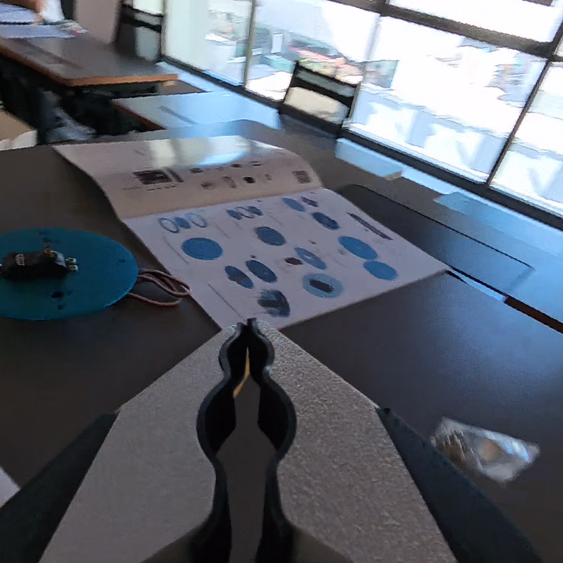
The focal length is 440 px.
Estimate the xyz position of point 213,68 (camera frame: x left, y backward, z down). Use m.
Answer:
(0.715, -4.893, -2.035)

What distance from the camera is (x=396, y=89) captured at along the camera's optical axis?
378.9 cm

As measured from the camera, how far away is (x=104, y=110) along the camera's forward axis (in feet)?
8.978

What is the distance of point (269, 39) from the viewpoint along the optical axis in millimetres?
4379

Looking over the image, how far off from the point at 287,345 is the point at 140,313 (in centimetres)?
25.0

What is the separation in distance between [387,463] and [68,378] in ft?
0.826

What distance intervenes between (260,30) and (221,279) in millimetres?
4537

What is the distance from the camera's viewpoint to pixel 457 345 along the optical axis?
1.283ft

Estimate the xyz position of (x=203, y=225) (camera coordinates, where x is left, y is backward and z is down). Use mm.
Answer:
(84, -477, -52)

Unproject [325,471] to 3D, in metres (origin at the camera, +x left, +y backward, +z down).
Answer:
(-0.008, -0.076, 0.035)

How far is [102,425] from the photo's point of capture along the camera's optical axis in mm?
86

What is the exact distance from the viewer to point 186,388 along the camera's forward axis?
9.8cm

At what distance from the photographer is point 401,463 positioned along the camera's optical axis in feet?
0.260

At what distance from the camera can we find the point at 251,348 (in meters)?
0.123

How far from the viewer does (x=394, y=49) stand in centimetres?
371.8
